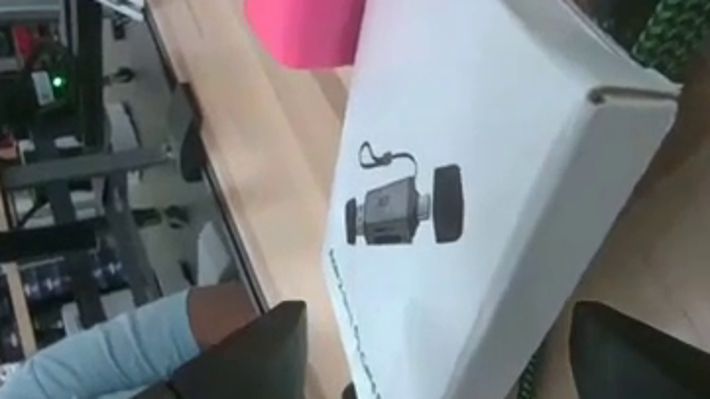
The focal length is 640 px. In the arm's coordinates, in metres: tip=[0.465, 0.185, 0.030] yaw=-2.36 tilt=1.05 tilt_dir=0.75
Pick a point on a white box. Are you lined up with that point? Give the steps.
White box: pixel (476, 230)
Spot straight below the gripper: (462, 316)
Error right in the picture ≈ 0.003 m
Error up in the picture ≈ 0.016 m
Picture right, in the arm's axes = (cos(yaw), sin(yaw)) = (cos(-2.36), sin(-2.36)) = (-0.710, -0.704)
Picture up, in the arm's axes = (-sin(yaw), cos(yaw)) = (0.704, -0.710)
Move = error right · picture right + error up · picture up = 0.003 · (-0.710, -0.704) + 0.016 · (0.704, -0.710) = (0.009, -0.013) m
Target = tip + move = (0.465, 0.185) + (0.009, -0.013) = (0.474, 0.172) m
Length of the move = √(0.009² + (-0.013)²) = 0.016 m
Lined up (within 0.02 m)? 0.016 < 0.02, so yes
